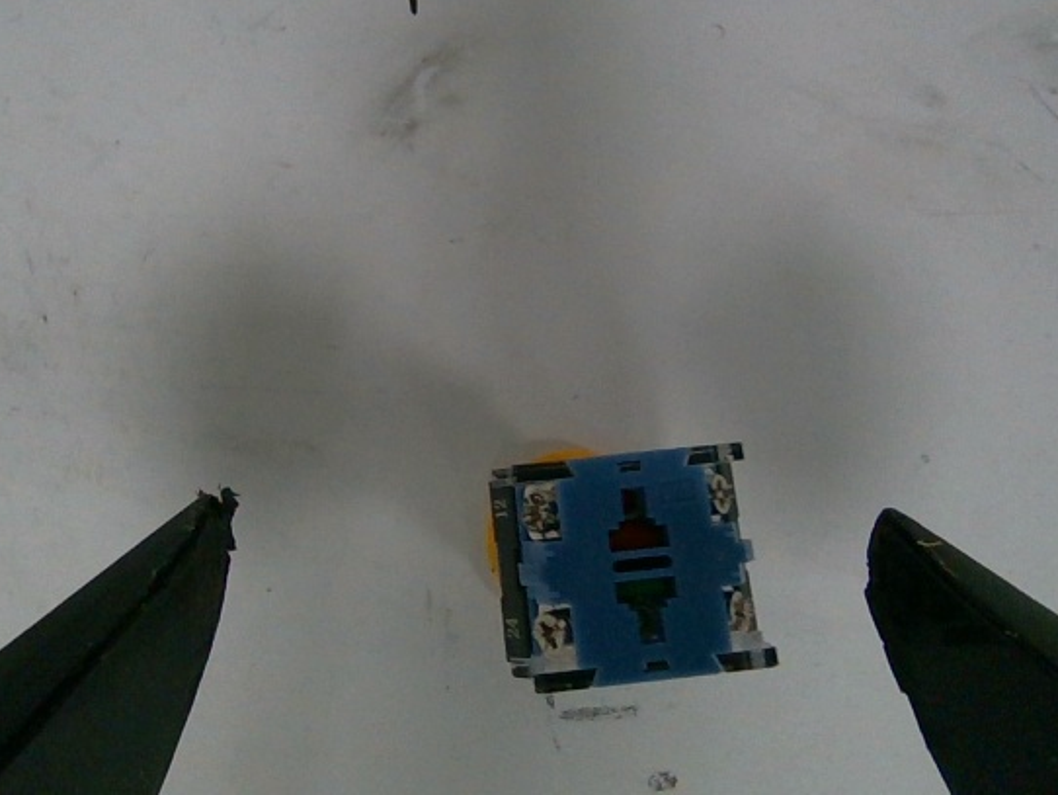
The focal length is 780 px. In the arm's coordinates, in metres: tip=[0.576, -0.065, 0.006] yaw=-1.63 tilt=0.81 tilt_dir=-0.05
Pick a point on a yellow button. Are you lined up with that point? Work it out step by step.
Yellow button: at (629, 563)
Where the gripper would land if it went straight down: (536, 502)
Error right in the image: about 0.012 m
Error up in the image: about -0.007 m
Image right, in the arm's axes = (cos(yaw), sin(yaw)) = (cos(-1.63), sin(-1.63)) = (-0.059, -0.998)
Image up, in the arm's axes = (-sin(yaw), cos(yaw)) = (0.998, -0.059)
Move = error right * image right + error up * image up = 0.012 * (-0.059, -0.998) + (-0.007) * (0.998, -0.059) = (-0.008, -0.012) m
Goal = tip + move = (0.576, -0.065) + (-0.008, -0.012) = (0.568, -0.077) m
Length of the move = sqrt((-0.008)^2 + (-0.012)^2) = 0.014 m
Lined up (within 0.02 m)? 0.014 < 0.02, so yes
